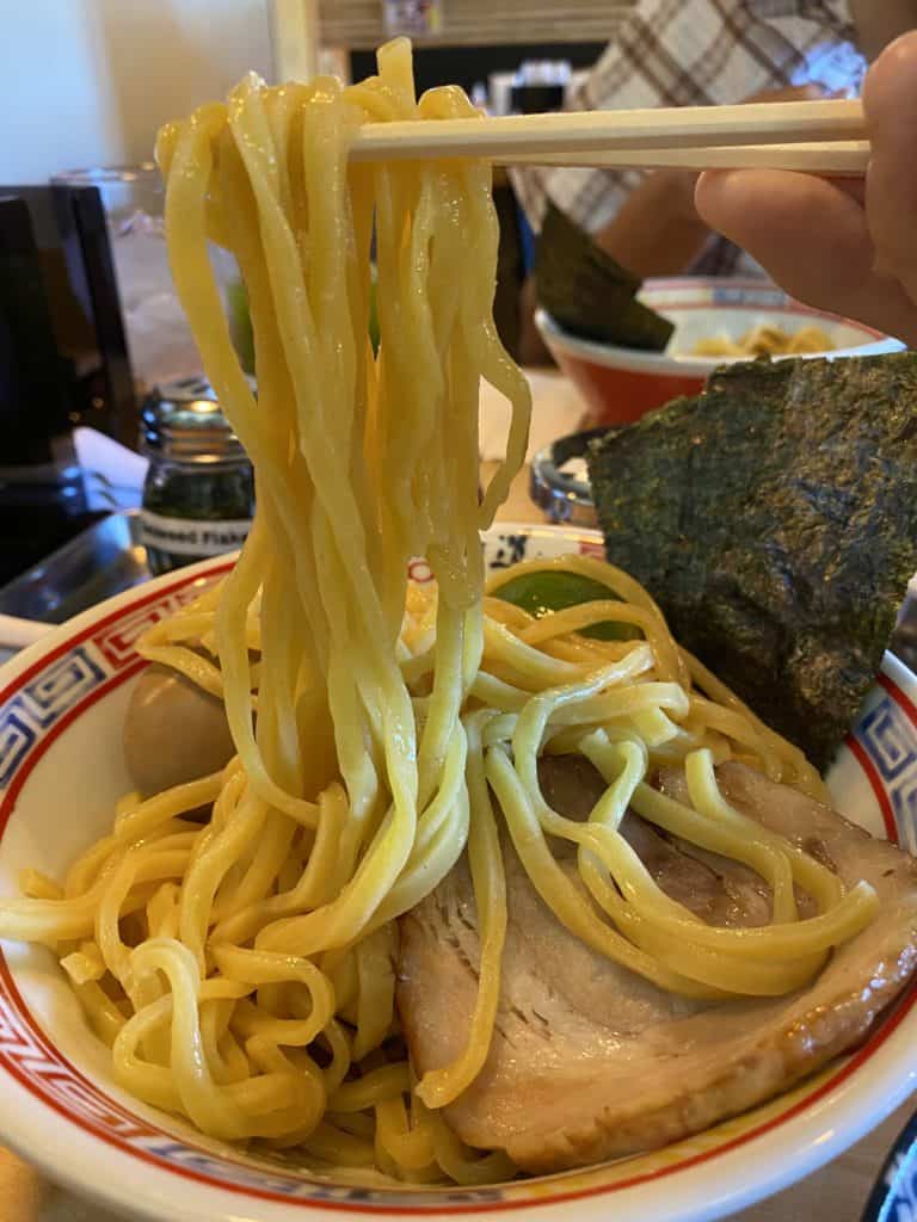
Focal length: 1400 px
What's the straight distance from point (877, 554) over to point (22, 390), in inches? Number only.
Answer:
15
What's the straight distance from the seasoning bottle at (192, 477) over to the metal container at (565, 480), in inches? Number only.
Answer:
6
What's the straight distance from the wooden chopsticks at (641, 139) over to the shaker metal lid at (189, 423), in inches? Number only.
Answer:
10
